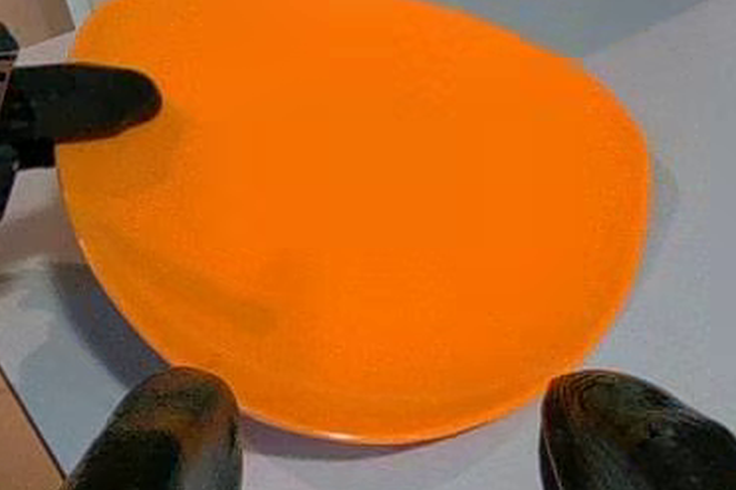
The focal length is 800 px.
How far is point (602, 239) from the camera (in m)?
0.293
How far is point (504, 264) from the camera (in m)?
0.290
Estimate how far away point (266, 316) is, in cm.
27.4
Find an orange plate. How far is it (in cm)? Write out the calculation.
Location: (375, 215)
Opposite edges: (59, 167), (637, 258)
Span in the image = sqrt((637 - 59)**2 + (258 - 167)**2) = 585 px
True span ~ 20.0 cm
Distance = focal length * true span / span in the image = 800 * 20.0 / 585 = 27.4 cm
